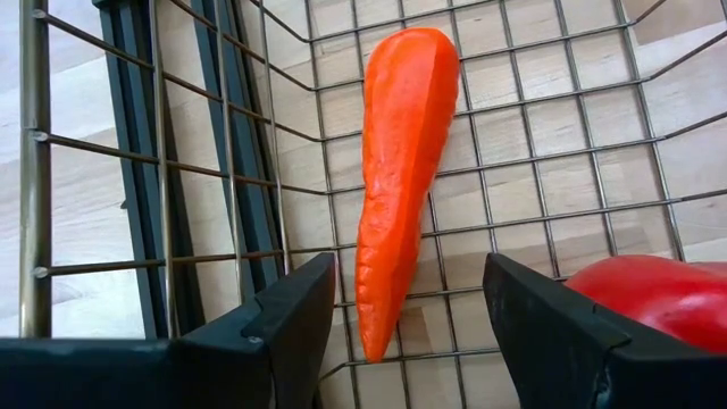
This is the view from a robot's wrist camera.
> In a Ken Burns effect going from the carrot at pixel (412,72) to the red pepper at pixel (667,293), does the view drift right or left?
Right
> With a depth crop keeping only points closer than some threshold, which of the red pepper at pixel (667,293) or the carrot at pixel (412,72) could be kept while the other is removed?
The red pepper
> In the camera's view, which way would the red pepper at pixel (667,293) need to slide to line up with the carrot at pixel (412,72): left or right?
Left
